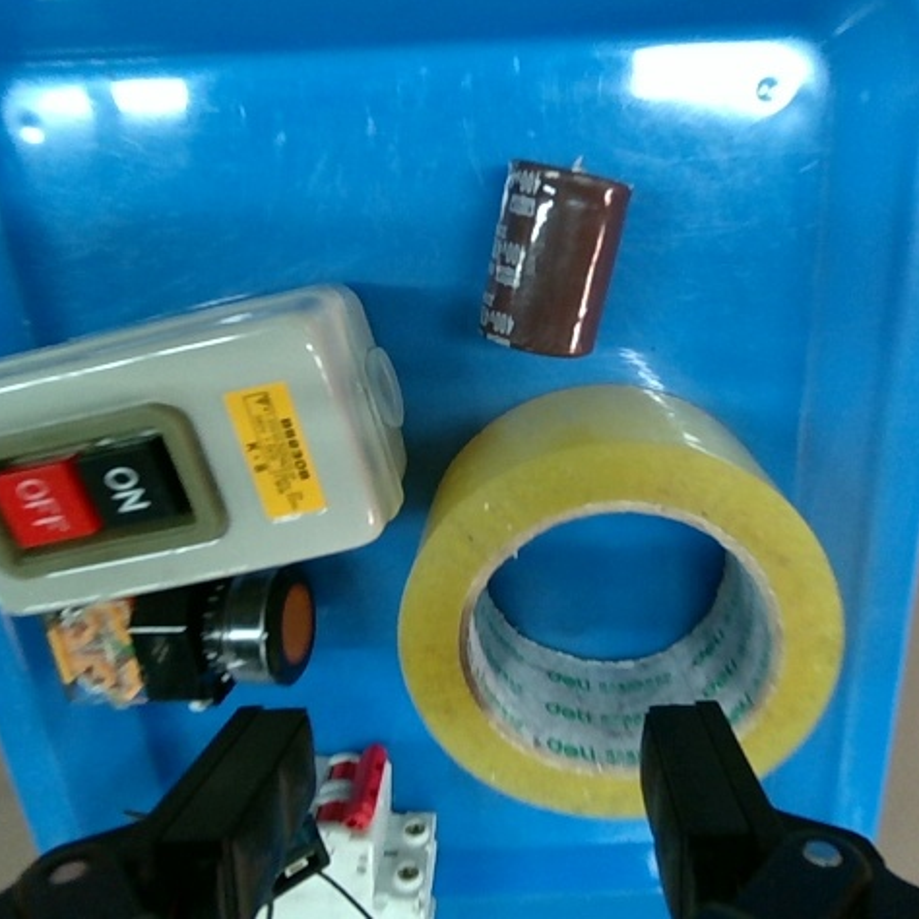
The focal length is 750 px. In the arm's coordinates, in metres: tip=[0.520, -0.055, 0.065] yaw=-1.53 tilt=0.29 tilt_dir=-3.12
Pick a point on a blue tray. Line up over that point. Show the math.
Blue tray: at (125, 154)
Spot straight below the gripper: (486, 656)
Error right in the picture ≈ -0.087 m
Error up in the picture ≈ 0.124 m
Picture right, in the arm's axes = (cos(yaw), sin(yaw)) = (cos(-1.53), sin(-1.53)) = (0.041, -0.999)
Picture up, in the arm's axes = (-sin(yaw), cos(yaw)) = (0.999, 0.041)
Move = error right * picture right + error up * picture up = -0.087 * (0.041, -0.999) + 0.124 * (0.999, 0.041) = (0.120, 0.092) m
New position = tip + move = (0.520, -0.055) + (0.120, 0.092) = (0.640, 0.037) m
Length of the move = sqrt(0.120^2 + 0.092^2) = 0.151 m
Lined up before the move (within 0.02 m)? 0.151 >= 0.02, so no
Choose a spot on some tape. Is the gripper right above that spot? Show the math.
Tape: at (539, 720)
Spot straight below the gripper: (486, 656)
Error right in the picture ≈ 0.013 m
Error up in the picture ≈ -0.025 m
Picture right, in the arm's axes = (cos(yaw), sin(yaw)) = (cos(-1.53), sin(-1.53)) = (0.041, -0.999)
Picture up, in the arm's axes = (-sin(yaw), cos(yaw)) = (0.999, 0.041)
Move = error right * picture right + error up * picture up = 0.013 * (0.041, -0.999) + (-0.025) * (0.999, 0.041) = (-0.024, -0.014) m
New position = tip + move = (0.520, -0.055) + (-0.024, -0.014) = (0.496, -0.069) m
Length of the move = sqrt((-0.024)^2 + (-0.014)^2) = 0.028 m
Lined up (within 0.02 m)? 0.028 >= 0.02, so no
